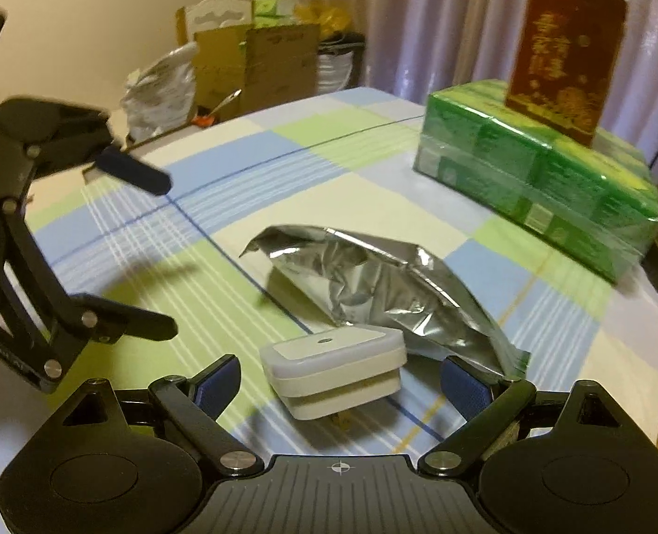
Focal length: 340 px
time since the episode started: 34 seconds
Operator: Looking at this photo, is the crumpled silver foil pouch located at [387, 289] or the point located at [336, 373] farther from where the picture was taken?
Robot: the crumpled silver foil pouch
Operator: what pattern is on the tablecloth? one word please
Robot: plaid
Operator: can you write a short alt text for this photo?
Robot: a black robot gripper reaches over a table with a small white plastic object, a silver foil pouch and some green packs on it.
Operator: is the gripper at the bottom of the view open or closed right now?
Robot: it's open
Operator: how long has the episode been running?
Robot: 34 seconds
